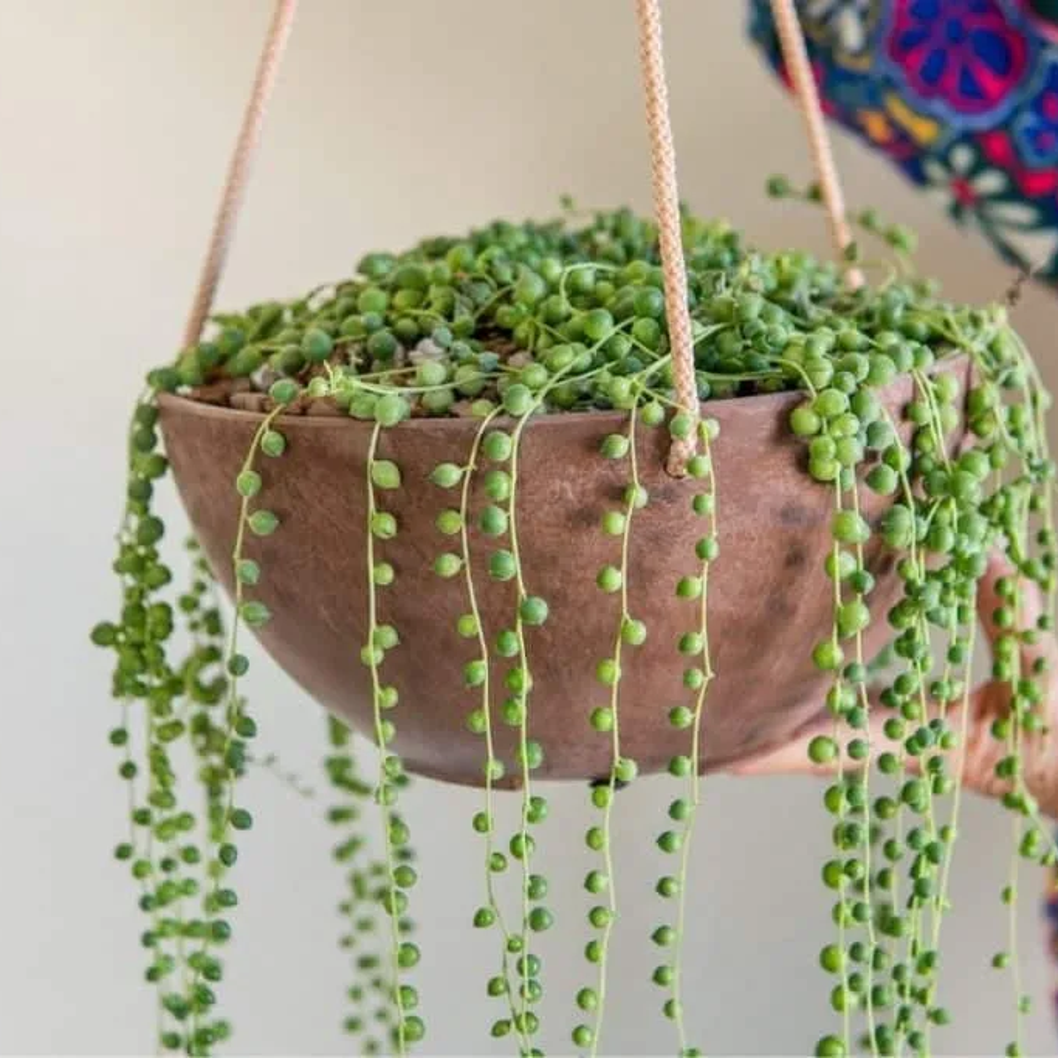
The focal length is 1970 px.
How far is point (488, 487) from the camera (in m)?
0.64
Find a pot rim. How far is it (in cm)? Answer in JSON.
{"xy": [473, 425], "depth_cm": 65.0}
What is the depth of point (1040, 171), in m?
0.96
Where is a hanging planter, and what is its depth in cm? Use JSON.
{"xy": [552, 573], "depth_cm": 66.4}
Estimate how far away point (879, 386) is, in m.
0.68
